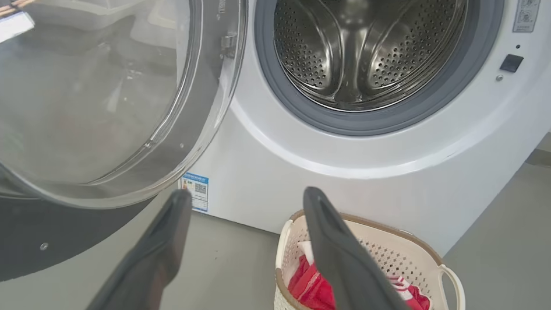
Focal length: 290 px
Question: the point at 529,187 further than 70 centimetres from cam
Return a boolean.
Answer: true

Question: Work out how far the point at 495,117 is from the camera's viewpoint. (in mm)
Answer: 457 millimetres, roughly.

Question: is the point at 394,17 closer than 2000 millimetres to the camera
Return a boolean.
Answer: true

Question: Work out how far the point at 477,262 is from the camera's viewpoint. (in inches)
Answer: Roughly 30 inches from the viewpoint.

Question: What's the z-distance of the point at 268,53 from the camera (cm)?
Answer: The point at 268,53 sits about 49 centimetres away.

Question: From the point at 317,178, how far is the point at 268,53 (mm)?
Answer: They're about 260 millimetres apart.

